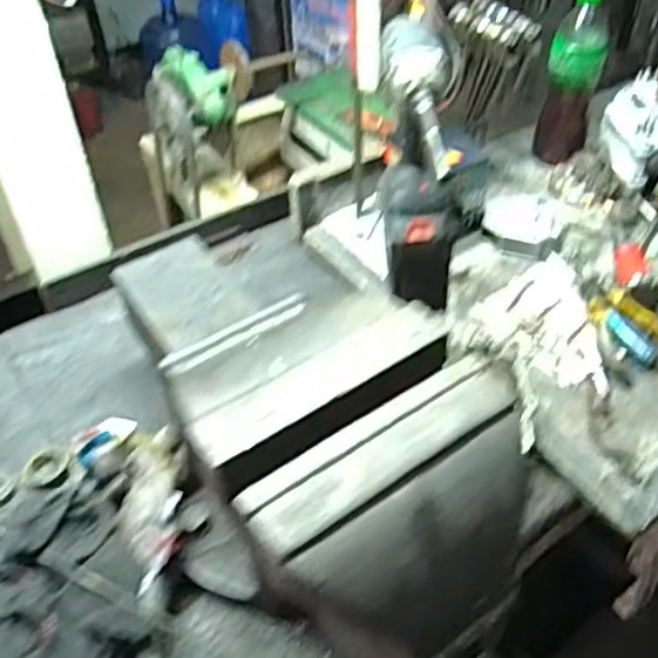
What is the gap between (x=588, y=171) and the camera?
1.064 m

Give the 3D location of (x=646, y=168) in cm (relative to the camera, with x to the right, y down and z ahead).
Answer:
(46.0, -23.2, 100.1)

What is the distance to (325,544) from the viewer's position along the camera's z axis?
17.34 inches

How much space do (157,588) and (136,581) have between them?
20 mm

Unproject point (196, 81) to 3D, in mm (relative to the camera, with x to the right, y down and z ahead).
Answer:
(-213, -400, 1146)

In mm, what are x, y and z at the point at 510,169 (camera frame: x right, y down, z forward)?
(291, -256, 1121)

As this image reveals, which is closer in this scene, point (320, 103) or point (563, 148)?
point (563, 148)

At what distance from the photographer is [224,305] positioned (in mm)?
764

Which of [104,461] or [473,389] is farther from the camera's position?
[104,461]

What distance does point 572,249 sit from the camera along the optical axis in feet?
3.265

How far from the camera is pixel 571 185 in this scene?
1.064 m

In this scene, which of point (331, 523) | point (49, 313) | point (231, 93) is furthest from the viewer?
point (231, 93)

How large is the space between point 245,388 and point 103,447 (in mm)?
274

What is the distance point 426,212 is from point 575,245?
1.031 feet

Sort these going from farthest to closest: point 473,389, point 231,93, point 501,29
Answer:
point 231,93
point 501,29
point 473,389

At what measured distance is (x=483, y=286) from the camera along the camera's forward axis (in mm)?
941

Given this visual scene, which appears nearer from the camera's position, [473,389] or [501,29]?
[473,389]

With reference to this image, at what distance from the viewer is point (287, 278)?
3.292 feet

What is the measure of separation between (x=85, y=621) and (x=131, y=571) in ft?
0.163

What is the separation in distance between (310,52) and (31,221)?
128.8 centimetres

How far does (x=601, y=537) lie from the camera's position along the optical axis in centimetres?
133.2

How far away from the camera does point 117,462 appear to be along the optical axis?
0.731 metres

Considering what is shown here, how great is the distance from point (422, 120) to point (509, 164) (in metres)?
0.529
